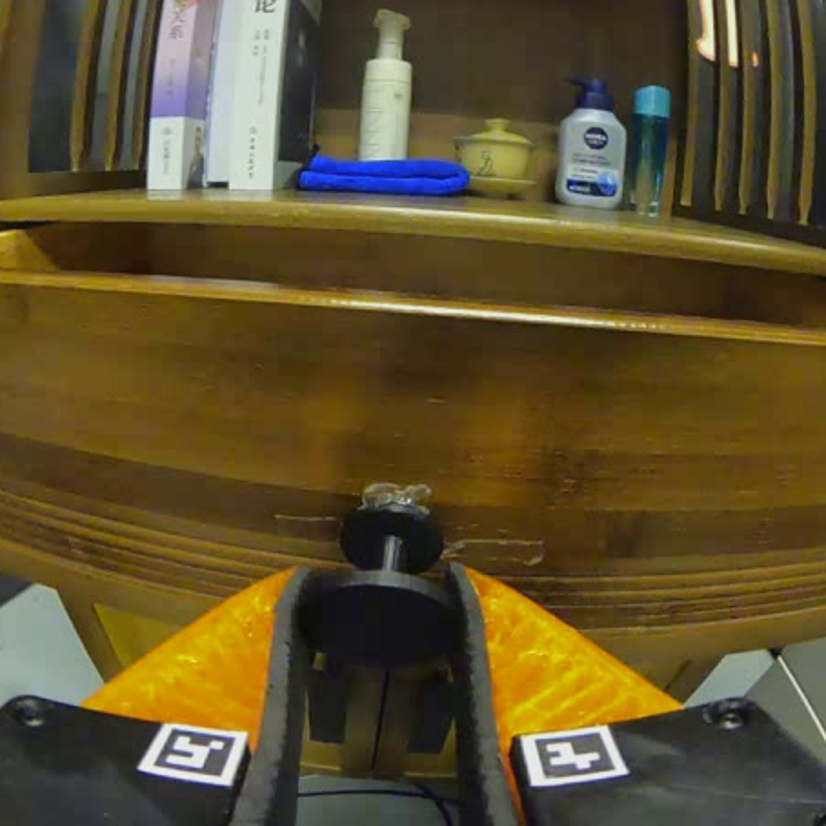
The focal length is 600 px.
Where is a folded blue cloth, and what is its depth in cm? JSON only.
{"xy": [381, 177], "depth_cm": 45.7}
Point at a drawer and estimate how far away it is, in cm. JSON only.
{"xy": [417, 410], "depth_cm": 14.6}
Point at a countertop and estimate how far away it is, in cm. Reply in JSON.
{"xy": [763, 241], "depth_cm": 30.0}
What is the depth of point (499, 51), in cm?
56.3
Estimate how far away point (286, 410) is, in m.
0.148
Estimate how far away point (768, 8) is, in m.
0.344
